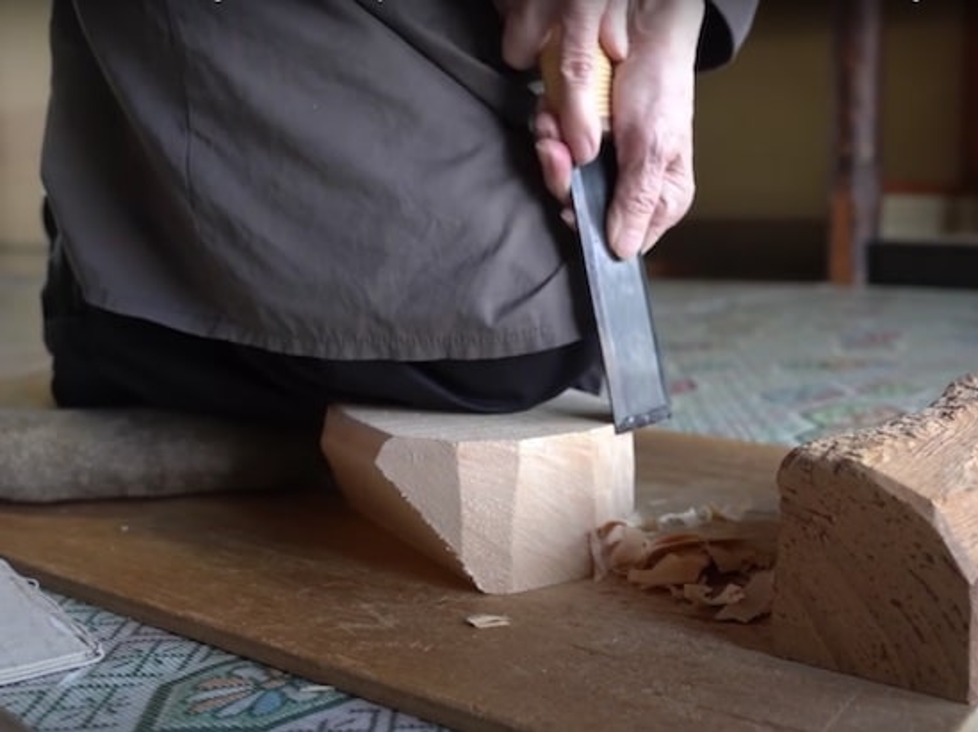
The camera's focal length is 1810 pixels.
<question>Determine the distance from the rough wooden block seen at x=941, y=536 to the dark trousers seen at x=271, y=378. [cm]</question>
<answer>44.7 cm</answer>
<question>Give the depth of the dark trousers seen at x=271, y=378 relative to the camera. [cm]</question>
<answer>104.4 cm</answer>
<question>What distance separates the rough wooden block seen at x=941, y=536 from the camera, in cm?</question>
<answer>76.8 cm</answer>
